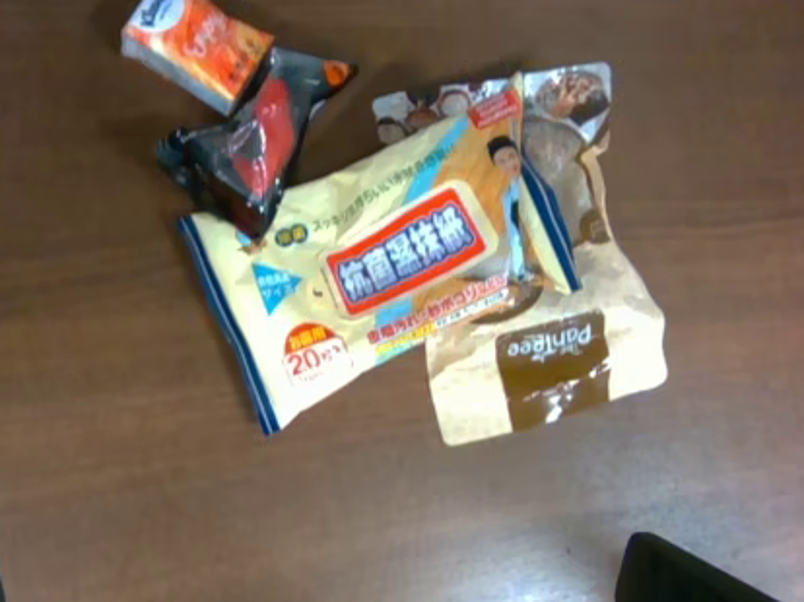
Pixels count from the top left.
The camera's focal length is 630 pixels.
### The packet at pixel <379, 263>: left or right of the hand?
Right.

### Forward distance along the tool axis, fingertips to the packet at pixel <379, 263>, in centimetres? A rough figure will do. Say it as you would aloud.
Twenty-seven centimetres.

